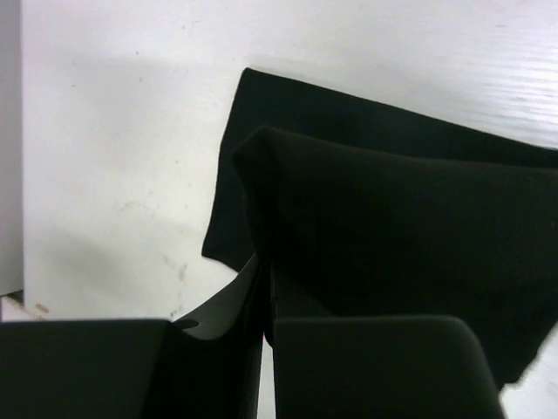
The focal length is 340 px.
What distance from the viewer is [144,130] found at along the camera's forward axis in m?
0.326

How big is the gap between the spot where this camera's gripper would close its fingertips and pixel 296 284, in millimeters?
46

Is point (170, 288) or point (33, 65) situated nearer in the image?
point (170, 288)

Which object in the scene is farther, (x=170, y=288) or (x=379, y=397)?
(x=170, y=288)

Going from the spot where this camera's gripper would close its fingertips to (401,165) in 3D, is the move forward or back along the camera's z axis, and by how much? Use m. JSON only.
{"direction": "forward", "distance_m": 0.053}

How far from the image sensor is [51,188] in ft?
1.357

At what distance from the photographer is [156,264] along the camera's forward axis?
34.2 centimetres

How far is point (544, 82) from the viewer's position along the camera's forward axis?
0.596ft

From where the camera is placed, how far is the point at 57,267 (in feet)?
1.411

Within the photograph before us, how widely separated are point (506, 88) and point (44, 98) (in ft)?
1.497

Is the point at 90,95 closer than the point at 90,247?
Yes

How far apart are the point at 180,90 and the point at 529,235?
276 mm

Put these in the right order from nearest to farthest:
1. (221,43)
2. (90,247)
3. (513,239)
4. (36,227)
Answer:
(513,239) → (221,43) → (90,247) → (36,227)

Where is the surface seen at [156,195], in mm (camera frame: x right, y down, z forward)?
(-119, -17, 329)

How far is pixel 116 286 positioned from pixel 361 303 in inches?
11.13

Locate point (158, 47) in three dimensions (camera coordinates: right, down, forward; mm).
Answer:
(-109, -147, 304)

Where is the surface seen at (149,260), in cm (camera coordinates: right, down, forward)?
(-13.2, 4.8, 34.6)

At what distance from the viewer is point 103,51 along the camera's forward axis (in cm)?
33.8

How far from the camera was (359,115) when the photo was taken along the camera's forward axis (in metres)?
0.226

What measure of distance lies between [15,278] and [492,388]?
2.058 ft

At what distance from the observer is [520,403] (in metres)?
0.207

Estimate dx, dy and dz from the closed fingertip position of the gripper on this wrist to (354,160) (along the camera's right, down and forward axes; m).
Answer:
(0.050, -0.051, 0.059)

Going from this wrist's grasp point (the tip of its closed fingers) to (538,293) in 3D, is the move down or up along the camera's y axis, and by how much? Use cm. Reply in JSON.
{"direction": "down", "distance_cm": 2.6}

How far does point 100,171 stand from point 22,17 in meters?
0.214

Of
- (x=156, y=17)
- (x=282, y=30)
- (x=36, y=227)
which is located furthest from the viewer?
(x=36, y=227)

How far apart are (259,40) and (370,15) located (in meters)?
0.084

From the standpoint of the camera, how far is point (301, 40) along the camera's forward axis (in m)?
0.242
